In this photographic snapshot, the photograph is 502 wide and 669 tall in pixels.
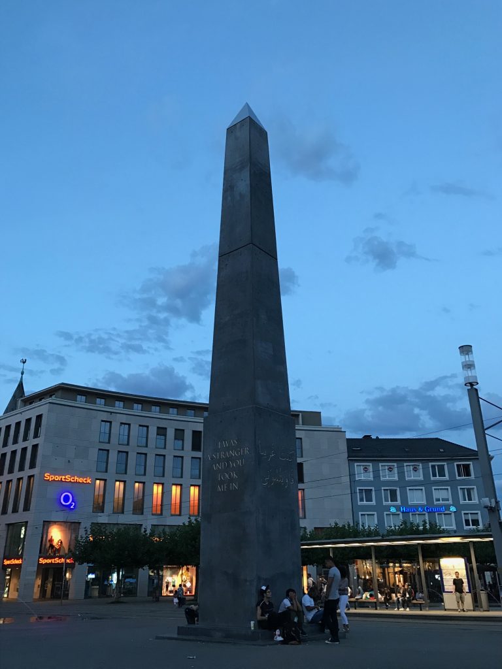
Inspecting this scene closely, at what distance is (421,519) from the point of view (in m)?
64.4

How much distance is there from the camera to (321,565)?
55969mm

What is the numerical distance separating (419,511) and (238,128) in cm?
5610

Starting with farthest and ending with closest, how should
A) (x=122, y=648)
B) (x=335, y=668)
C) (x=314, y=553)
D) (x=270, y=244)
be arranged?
(x=314, y=553) → (x=270, y=244) → (x=122, y=648) → (x=335, y=668)

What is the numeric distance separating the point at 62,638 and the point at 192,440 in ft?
175

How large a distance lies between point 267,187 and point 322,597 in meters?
16.7

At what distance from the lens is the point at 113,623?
19891mm

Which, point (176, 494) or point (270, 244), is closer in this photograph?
point (270, 244)

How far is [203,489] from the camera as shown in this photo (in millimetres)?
14539

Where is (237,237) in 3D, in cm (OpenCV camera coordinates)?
(-39, -286, 1689)

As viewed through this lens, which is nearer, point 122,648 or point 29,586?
point 122,648

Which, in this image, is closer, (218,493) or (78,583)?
(218,493)

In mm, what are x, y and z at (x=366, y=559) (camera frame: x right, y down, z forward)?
(9092, 17745, 45188)

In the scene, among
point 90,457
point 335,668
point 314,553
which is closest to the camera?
point 335,668

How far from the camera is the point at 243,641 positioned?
12094mm

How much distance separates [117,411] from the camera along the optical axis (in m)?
62.6

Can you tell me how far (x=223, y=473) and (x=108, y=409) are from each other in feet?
165

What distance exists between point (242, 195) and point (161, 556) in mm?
42425

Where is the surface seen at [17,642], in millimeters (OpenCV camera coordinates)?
(-5014, 6614, 12305)

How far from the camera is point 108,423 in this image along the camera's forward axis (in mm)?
61938

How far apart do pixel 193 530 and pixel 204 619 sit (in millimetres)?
39828

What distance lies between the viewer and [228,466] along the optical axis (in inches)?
564

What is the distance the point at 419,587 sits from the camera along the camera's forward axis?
37.7m
